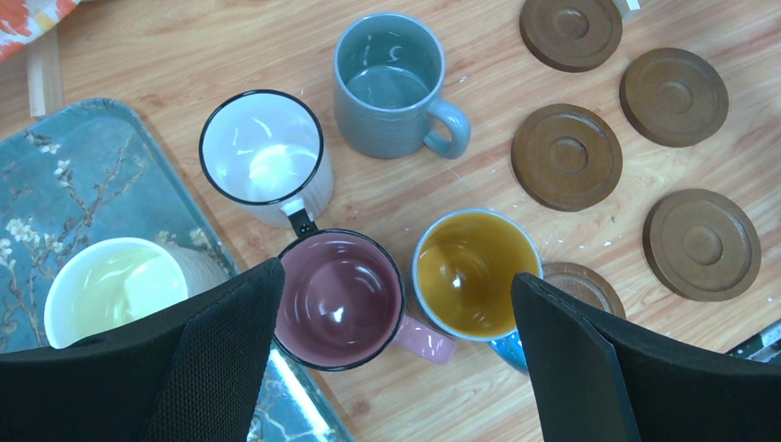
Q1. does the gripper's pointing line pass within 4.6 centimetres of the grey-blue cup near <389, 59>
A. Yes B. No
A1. B

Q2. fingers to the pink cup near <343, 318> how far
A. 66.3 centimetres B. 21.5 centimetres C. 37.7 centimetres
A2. B

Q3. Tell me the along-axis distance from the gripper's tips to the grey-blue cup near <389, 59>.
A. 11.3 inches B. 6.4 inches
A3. A

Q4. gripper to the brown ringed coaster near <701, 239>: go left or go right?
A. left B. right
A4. B

